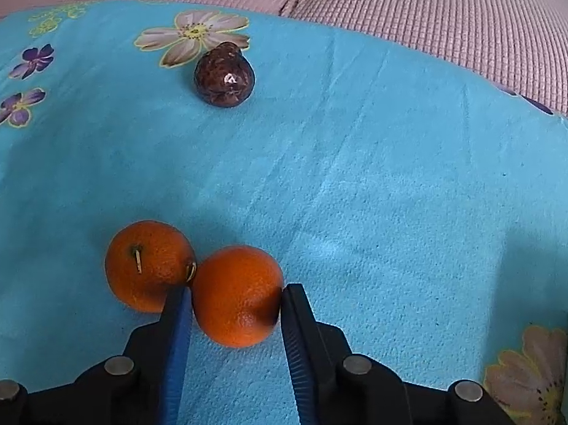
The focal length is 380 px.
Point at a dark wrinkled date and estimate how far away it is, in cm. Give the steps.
Position in the image: (221, 76)
Opposite edges: (198, 94), (247, 62)
Apparent span = sqrt((247 - 198)^2 + (94 - 62)^2) = 59 px
Actual span ≈ 3.3 cm
Depth = focal length * actual span / apparent span = 380 * 3.3 / 59 = 21.3 cm
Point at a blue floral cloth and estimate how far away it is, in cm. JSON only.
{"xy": [443, 218], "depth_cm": 15.5}
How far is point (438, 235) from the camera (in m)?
0.15
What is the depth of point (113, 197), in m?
0.18
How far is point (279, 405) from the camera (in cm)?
11.6
